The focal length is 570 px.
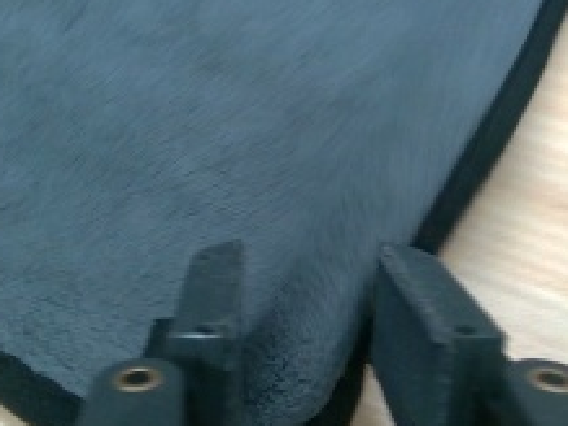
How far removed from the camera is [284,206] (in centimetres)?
14.1

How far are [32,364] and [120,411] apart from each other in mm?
69

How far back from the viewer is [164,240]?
141mm

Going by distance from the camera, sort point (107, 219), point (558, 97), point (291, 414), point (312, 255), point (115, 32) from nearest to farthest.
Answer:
1. point (291, 414)
2. point (312, 255)
3. point (107, 219)
4. point (558, 97)
5. point (115, 32)

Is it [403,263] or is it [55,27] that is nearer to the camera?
[403,263]

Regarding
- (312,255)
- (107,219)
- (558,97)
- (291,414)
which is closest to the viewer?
(291,414)

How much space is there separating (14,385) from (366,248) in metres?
0.082

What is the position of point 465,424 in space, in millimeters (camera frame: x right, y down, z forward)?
(23, 27, 71)

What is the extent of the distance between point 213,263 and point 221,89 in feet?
0.304

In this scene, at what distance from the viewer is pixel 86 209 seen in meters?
0.154

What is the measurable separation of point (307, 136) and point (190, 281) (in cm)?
8.2

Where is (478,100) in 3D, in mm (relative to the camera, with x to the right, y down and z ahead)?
(53, -31, 158)

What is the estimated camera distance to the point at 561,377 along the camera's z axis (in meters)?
0.067

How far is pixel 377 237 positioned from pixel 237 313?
5.4cm

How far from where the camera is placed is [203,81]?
0.175 meters

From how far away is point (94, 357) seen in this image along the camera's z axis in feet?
0.388

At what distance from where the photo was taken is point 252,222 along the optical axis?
0.139m

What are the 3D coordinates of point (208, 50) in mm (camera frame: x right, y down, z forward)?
(-24, -51, 183)

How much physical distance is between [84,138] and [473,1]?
128mm

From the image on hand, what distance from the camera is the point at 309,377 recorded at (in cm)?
10.2

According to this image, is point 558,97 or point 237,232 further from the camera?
point 558,97

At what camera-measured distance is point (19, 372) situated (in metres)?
0.119

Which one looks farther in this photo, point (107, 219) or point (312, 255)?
point (107, 219)
